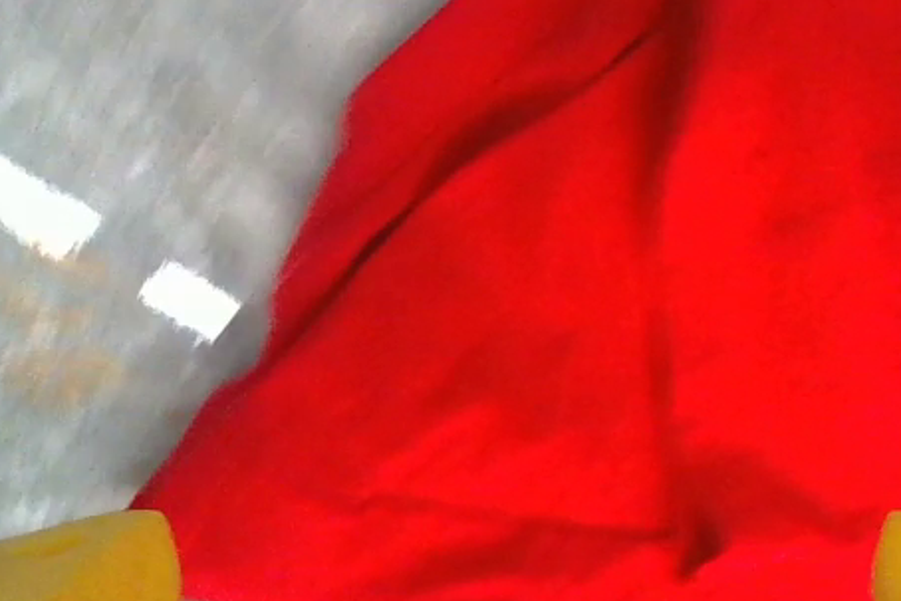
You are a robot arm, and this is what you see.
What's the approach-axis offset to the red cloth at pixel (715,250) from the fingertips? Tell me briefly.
100 mm.
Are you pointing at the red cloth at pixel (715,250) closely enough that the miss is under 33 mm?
no
